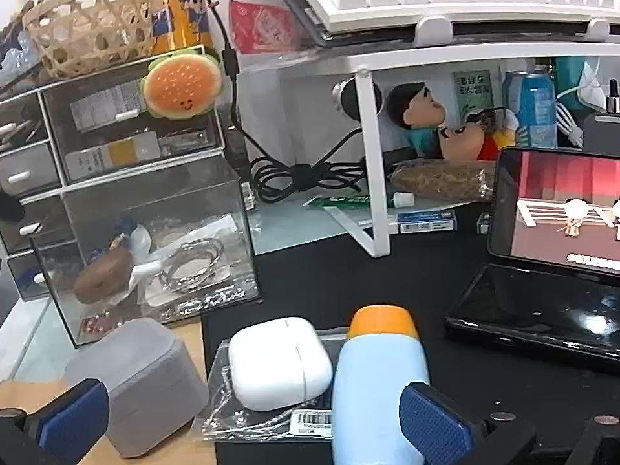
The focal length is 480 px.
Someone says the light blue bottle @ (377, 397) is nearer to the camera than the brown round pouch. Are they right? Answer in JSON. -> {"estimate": "yes"}
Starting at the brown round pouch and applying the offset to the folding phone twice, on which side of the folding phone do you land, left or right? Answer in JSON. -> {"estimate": "right"}
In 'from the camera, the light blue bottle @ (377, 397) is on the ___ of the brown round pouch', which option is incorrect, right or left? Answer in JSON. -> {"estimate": "left"}
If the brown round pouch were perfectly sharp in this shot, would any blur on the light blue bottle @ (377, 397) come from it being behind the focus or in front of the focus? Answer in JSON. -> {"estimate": "in front of the focus"}
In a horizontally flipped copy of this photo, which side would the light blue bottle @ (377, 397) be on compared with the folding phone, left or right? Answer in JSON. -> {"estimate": "right"}
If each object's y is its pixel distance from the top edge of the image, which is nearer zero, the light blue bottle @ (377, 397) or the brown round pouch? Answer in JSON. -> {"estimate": "the brown round pouch"}
